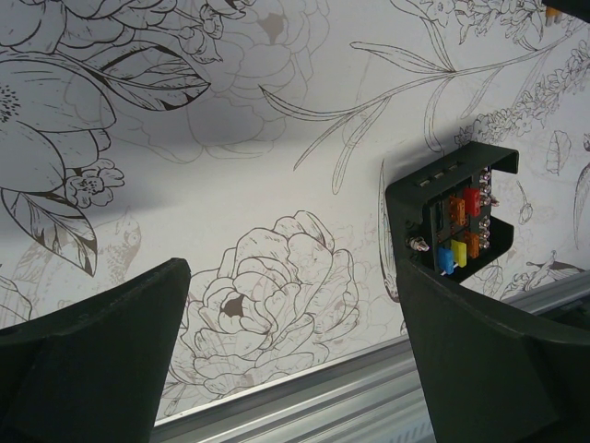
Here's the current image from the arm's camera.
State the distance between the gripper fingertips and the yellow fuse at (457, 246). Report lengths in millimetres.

approximately 156 mm

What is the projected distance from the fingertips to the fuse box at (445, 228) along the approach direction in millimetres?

approximately 72 mm

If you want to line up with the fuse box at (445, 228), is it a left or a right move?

right

